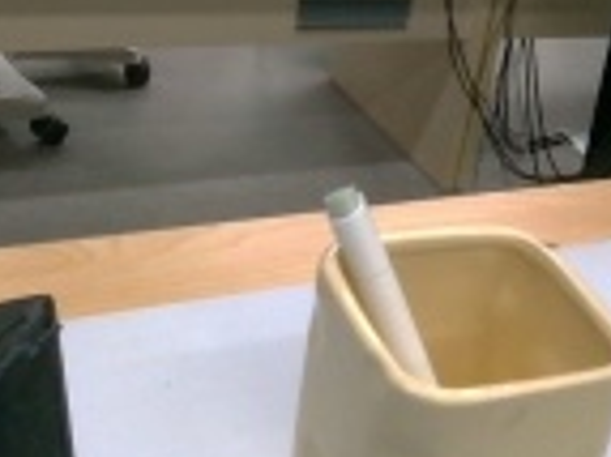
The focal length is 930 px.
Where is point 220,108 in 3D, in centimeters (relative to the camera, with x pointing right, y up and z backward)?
(-18.3, 26.4, -211.5)

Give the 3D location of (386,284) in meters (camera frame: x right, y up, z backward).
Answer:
(0.026, -0.017, -0.286)

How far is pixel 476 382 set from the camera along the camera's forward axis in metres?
0.34

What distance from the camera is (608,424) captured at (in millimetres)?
263

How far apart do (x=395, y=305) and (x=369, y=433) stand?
0.05 metres

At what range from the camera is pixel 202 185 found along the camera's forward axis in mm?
1817

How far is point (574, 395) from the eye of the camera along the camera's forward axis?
0.814 feet

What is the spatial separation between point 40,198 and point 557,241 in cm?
130.2

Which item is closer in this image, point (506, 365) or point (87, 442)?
point (506, 365)

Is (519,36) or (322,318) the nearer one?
(322,318)

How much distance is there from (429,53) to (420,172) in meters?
0.25

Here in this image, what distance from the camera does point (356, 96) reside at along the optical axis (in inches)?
86.96

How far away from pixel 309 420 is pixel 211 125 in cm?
177.3

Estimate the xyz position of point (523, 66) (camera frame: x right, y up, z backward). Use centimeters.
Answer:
(45.0, 33.2, -188.4)

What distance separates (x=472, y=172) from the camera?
1.89 metres

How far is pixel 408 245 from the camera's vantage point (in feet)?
1.00

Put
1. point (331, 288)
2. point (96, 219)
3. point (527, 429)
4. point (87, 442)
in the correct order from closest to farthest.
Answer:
point (527, 429), point (331, 288), point (87, 442), point (96, 219)

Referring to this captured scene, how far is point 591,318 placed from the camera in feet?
0.92

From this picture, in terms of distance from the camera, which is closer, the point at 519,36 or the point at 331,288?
the point at 331,288

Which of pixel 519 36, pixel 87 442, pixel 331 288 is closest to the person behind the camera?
pixel 331 288

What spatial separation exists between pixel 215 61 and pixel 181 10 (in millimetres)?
839

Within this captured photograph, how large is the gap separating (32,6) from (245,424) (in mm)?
1185

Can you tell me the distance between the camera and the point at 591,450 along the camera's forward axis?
265mm
